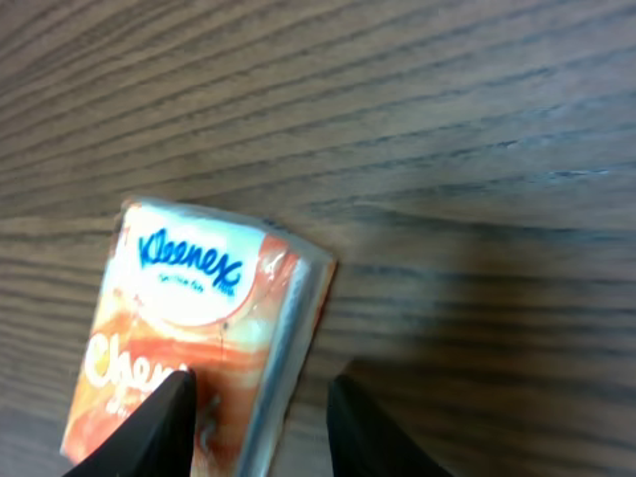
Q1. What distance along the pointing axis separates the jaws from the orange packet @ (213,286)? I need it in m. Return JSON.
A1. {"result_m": 0.011}

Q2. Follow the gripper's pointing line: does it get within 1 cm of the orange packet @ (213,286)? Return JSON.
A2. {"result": false}

